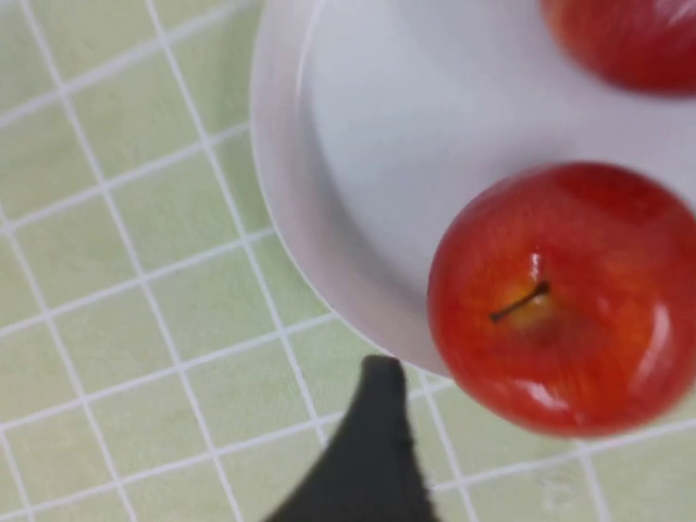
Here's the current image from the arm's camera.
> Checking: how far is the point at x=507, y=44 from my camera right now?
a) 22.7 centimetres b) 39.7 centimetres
a) 22.7 centimetres
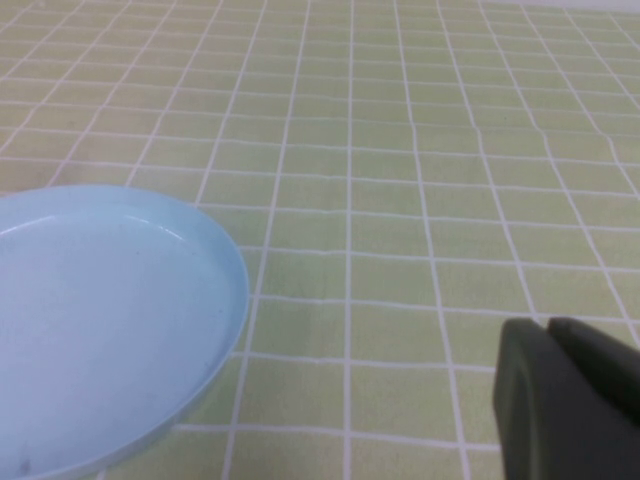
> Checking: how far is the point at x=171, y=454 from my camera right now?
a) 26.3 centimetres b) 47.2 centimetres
a) 26.3 centimetres
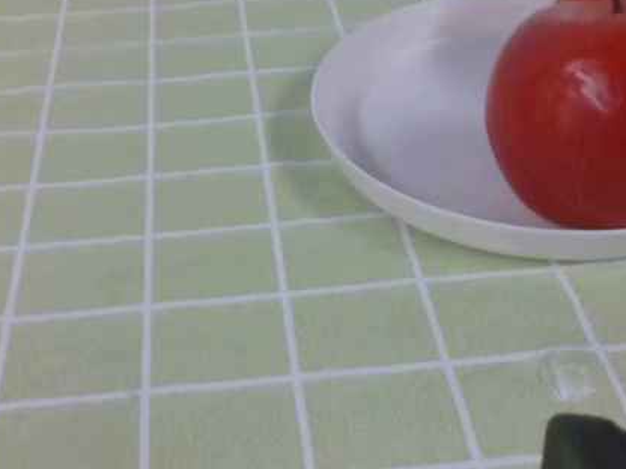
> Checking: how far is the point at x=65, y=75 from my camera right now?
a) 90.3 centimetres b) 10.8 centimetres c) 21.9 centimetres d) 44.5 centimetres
d) 44.5 centimetres
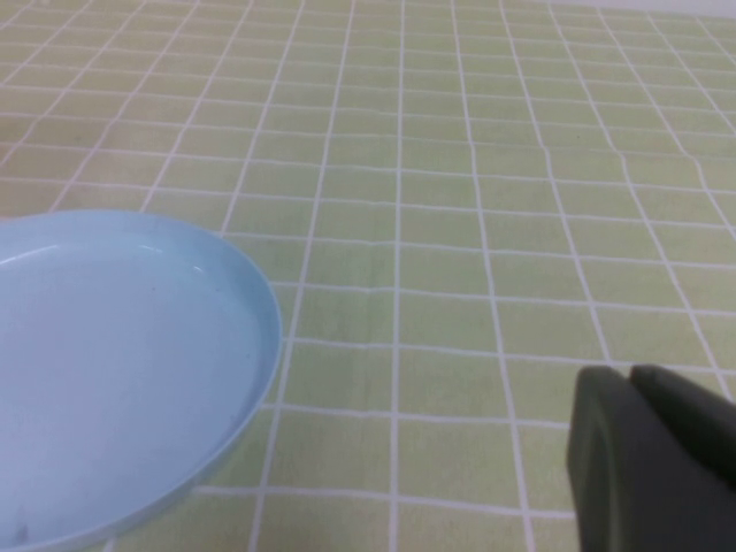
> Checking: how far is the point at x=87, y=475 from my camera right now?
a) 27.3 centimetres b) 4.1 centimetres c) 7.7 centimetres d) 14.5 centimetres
a) 27.3 centimetres
